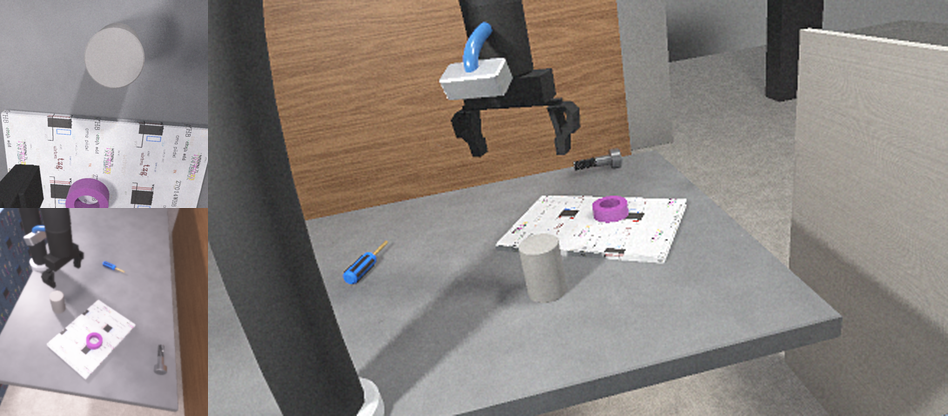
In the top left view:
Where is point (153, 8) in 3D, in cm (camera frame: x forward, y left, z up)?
(23.8, -5.0, 9.5)

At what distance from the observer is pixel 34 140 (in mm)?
296

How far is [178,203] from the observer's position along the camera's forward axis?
314 millimetres

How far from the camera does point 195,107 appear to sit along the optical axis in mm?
272

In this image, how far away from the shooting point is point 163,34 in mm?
246

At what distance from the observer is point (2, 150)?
31.8 cm

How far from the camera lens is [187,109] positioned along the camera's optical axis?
274 mm

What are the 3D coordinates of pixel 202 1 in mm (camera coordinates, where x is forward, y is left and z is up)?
(231, -97, 101)

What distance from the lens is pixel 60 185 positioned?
1.046 feet

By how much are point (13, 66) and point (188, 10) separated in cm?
19.6

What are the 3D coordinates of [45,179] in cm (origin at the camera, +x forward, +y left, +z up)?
(31.7, 7.5, -9.8)

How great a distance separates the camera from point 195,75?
0.849 feet

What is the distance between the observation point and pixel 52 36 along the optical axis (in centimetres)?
25.8

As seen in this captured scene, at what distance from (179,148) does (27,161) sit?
189mm
